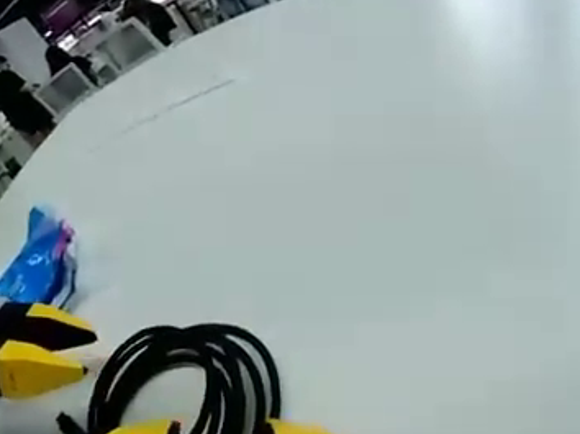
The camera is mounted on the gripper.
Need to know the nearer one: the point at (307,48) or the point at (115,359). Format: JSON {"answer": "point at (115,359)"}
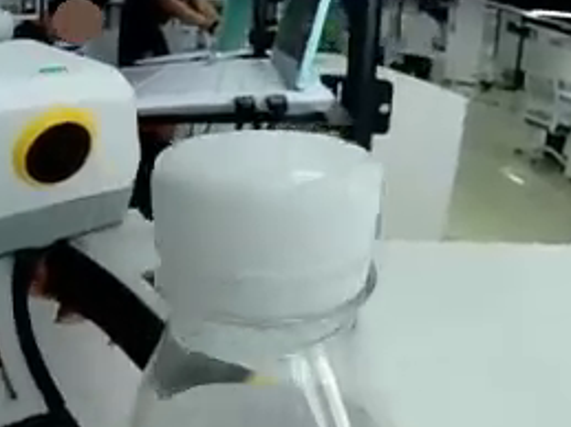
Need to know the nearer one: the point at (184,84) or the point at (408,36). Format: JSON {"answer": "point at (184,84)"}
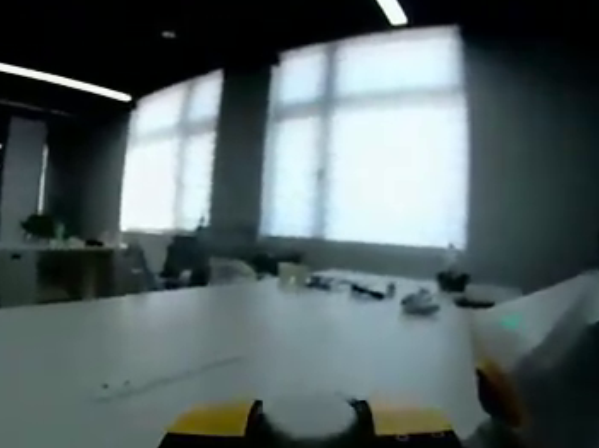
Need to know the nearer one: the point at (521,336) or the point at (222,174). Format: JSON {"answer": "point at (521,336)"}
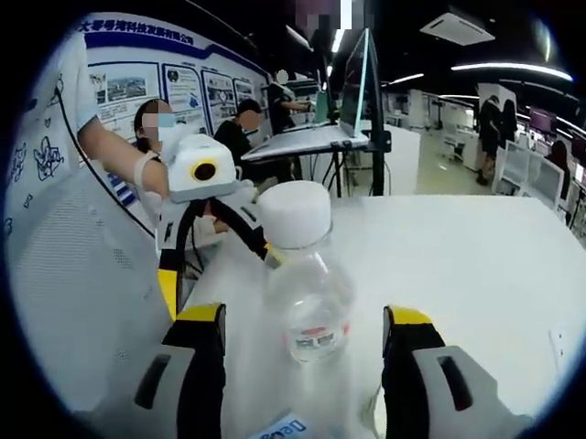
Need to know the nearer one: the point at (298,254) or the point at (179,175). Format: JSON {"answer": "point at (298,254)"}
